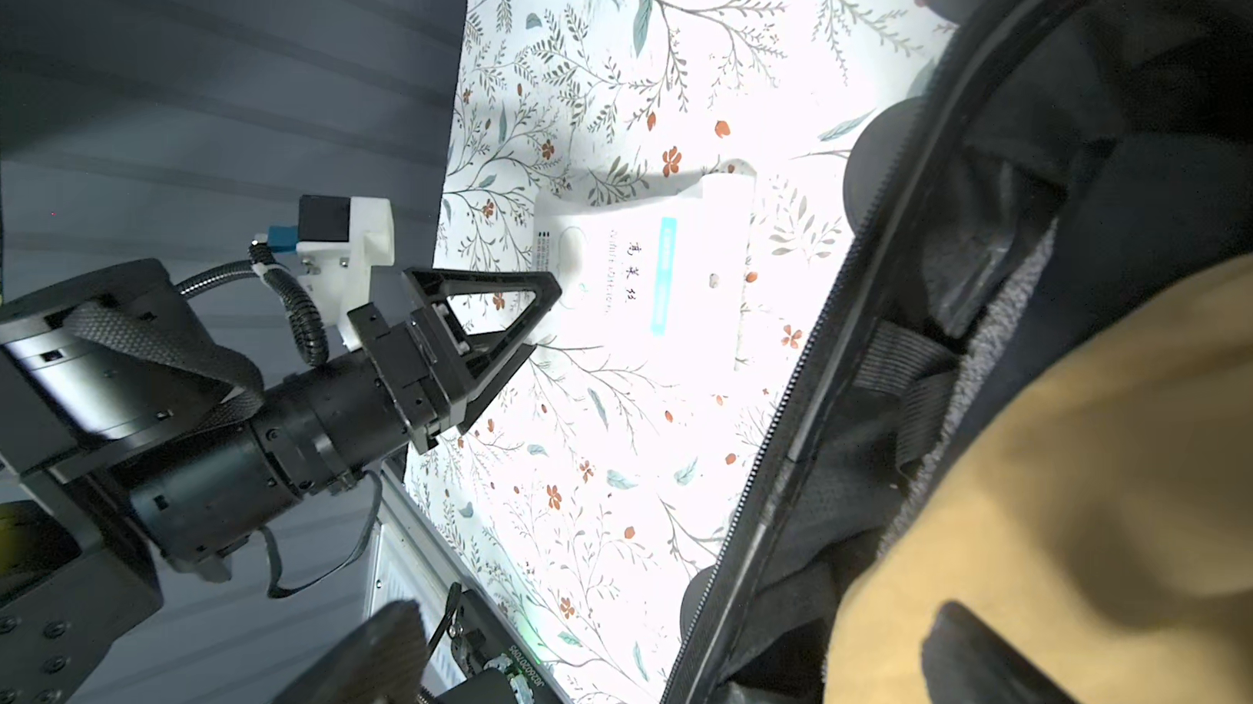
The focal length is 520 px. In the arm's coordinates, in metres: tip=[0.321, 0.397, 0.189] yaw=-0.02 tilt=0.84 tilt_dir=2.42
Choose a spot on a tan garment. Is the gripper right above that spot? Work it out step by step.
Tan garment: pixel (1181, 523)
Spot straight below the gripper: (893, 491)
Error right in the picture ≈ 0.072 m
Error up in the picture ≈ 0.018 m (as if seen from straight overhead; perspective puts the point's pixel below the landing spot)
Picture right, in the arm's axes = (cos(yaw), sin(yaw)) = (cos(-0.02), sin(-0.02)) = (1.000, -0.020)
Picture up, in the arm's axes = (-sin(yaw), cos(yaw)) = (0.020, 1.000)
Move = error right × picture right + error up × picture up = 0.072 × (1.000, -0.020) + 0.018 × (0.020, 1.000) = (0.072, 0.017) m
New position = tip + move = (0.321, 0.397) + (0.072, 0.017) = (0.393, 0.414) m
Distance to move = √(0.072² + 0.017²) = 0.074 m
Lined up (within 0.02 m)? 0.074 ≥ 0.02, so no
